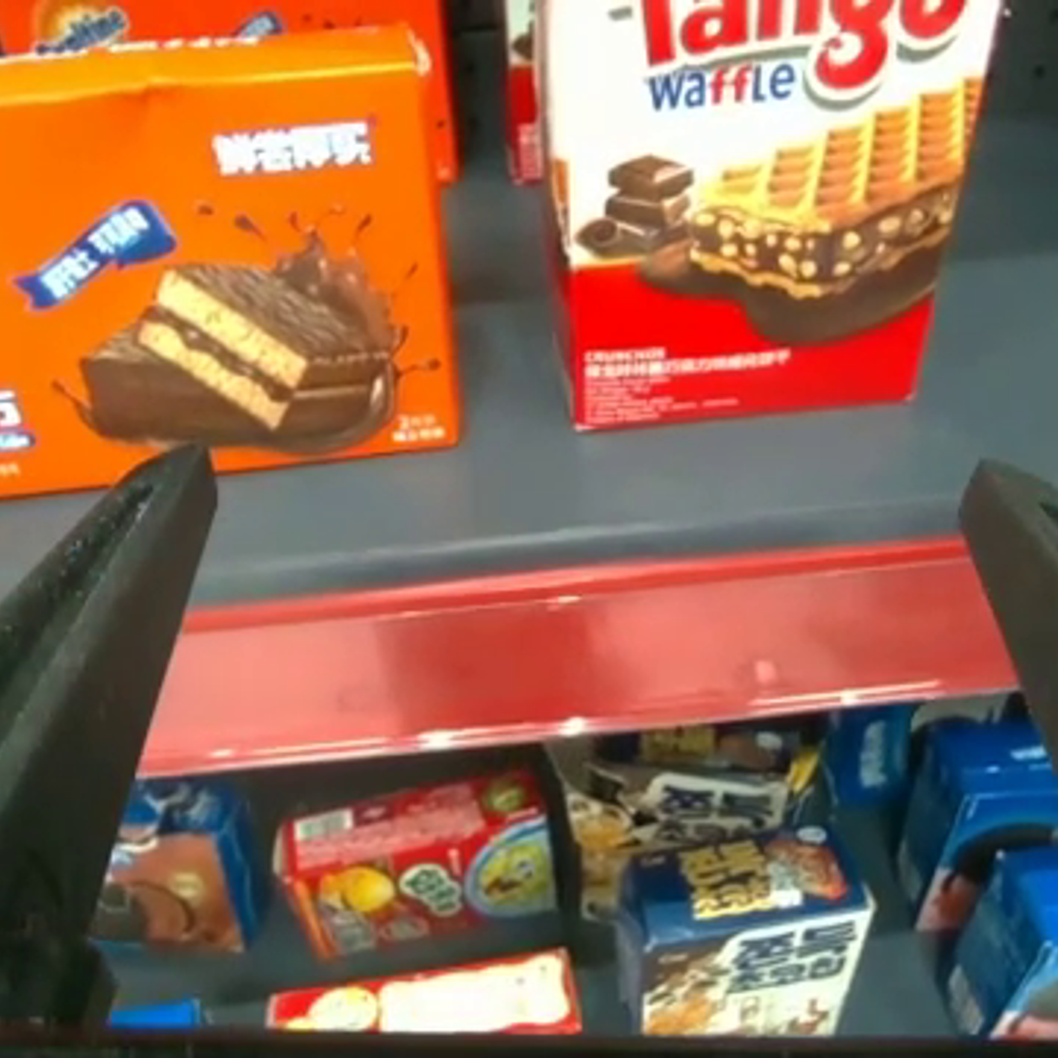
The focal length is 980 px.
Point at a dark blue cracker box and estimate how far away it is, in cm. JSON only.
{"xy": [742, 909], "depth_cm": 42.2}
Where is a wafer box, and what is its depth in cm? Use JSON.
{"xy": [756, 119], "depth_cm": 21.9}
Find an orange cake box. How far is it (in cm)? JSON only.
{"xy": [36, 265], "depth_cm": 22.2}
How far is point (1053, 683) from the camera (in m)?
0.11
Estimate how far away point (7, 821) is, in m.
0.08
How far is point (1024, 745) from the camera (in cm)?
50.5
